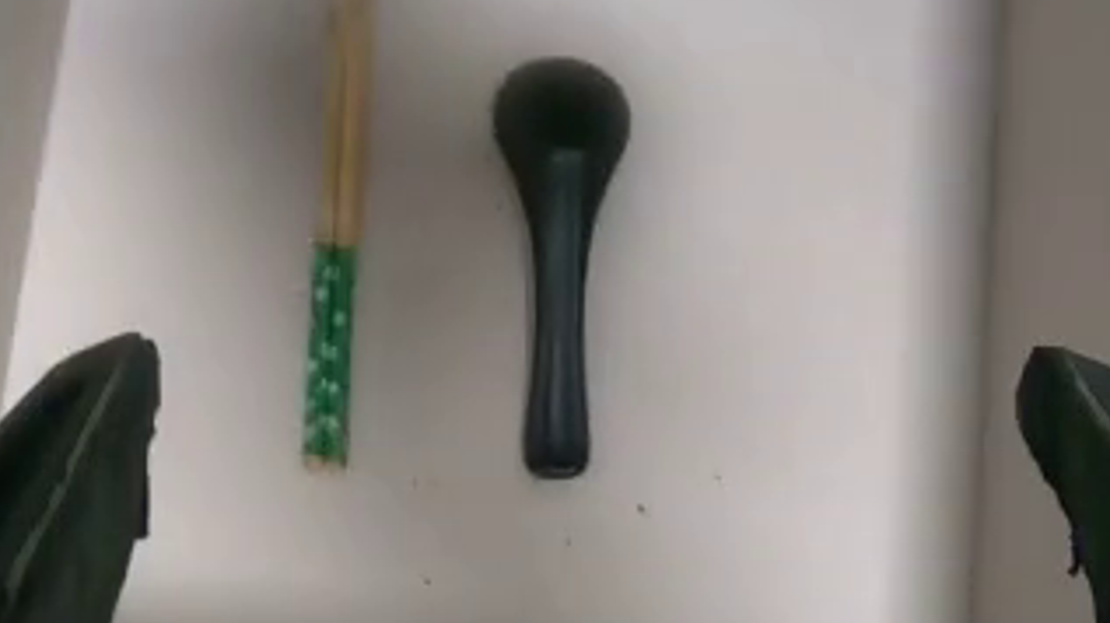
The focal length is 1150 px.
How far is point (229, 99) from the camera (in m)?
0.408
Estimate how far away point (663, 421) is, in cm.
40.2
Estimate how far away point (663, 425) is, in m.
0.402
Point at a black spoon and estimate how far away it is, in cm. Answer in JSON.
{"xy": [562, 103], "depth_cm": 38.9}
